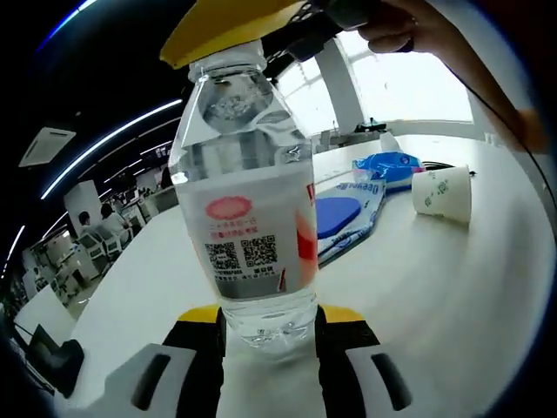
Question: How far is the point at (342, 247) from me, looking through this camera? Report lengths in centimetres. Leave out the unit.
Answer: 18.3

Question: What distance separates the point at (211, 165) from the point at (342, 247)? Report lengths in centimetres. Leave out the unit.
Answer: 16.1

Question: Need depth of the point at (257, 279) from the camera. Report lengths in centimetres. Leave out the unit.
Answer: 7.4

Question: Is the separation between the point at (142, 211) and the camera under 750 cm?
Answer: yes

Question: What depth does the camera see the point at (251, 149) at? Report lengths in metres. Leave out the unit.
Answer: 0.060

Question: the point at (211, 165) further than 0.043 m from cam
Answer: yes

